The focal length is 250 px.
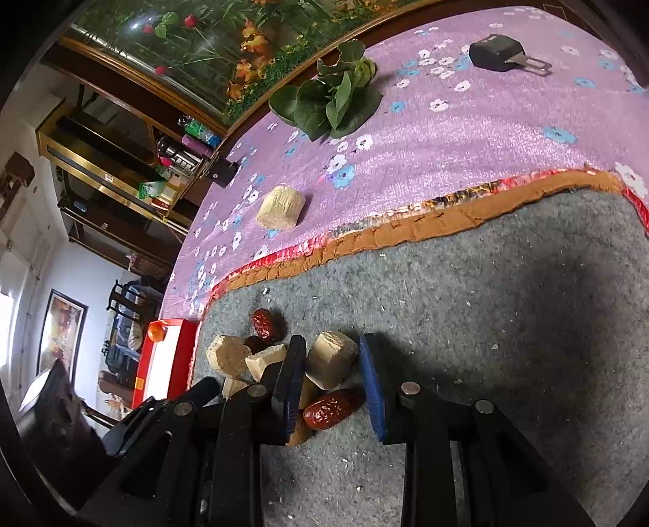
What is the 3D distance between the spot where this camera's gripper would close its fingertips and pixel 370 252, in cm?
5.7

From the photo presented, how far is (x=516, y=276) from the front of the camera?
8.5cm

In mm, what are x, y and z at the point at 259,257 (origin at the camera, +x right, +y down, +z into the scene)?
(-68, -21, 229)

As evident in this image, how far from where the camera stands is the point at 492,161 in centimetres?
11.1

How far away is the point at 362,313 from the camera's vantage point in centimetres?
13.2

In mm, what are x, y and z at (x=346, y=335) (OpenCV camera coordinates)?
(8, 31, 134)

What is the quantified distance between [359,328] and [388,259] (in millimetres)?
40

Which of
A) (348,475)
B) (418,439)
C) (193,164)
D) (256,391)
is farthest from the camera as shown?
(193,164)

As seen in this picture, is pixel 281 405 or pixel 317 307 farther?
pixel 317 307

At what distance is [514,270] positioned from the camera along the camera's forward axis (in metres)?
0.086

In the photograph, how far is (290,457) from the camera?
124 mm

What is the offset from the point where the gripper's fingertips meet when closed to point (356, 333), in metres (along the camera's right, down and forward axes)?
(0.013, -0.008, 0.001)

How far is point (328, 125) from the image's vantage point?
246mm

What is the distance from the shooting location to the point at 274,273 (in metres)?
0.193

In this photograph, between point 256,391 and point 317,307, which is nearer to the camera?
point 256,391

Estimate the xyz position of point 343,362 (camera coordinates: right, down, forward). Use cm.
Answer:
(0.6, 4.0, 11.6)

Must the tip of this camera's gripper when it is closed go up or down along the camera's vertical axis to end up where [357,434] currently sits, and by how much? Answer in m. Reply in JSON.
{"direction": "down", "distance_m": 0.041}

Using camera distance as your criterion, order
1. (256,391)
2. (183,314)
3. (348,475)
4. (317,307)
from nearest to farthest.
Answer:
1. (256,391)
2. (348,475)
3. (317,307)
4. (183,314)

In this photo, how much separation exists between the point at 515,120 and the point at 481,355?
0.153 m

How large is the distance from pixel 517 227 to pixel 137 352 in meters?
3.828

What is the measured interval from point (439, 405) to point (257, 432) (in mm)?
58

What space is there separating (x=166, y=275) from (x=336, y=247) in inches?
174.88

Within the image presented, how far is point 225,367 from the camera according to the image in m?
0.136

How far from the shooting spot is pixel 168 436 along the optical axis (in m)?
0.053

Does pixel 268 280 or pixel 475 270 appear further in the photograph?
pixel 268 280

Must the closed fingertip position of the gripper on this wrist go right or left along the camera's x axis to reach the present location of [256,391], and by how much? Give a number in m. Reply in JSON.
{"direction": "left", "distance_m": 0.027}

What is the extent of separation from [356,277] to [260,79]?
133.2cm
